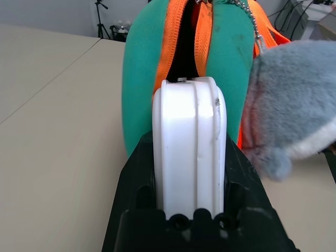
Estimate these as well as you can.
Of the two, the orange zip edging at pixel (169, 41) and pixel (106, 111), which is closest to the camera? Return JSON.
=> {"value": "orange zip edging at pixel (169, 41)"}
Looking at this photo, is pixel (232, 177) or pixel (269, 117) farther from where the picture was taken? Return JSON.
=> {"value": "pixel (269, 117)"}
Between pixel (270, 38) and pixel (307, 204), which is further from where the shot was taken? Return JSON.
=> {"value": "pixel (307, 204)"}
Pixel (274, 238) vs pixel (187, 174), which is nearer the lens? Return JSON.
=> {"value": "pixel (274, 238)"}
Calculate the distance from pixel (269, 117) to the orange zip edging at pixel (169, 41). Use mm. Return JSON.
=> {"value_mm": 78}
